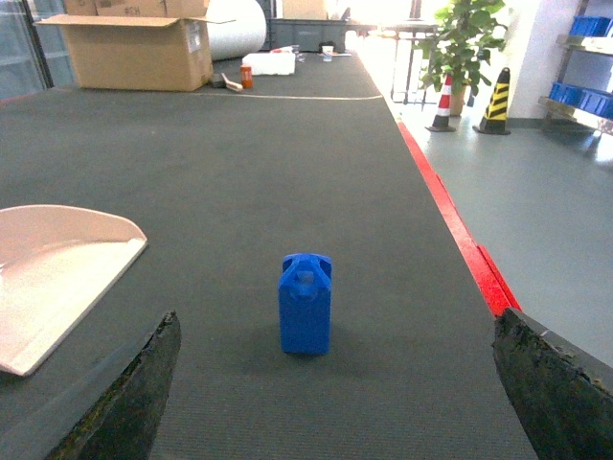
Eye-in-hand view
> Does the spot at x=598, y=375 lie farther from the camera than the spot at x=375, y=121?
no
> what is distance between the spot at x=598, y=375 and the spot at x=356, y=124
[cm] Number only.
106
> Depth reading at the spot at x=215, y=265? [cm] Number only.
48
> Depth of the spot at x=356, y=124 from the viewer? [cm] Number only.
107
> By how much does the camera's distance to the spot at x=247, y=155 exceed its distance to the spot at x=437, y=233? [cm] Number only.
28
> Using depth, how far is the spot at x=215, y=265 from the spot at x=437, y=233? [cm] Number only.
32
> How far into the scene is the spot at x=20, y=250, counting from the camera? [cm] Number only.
47
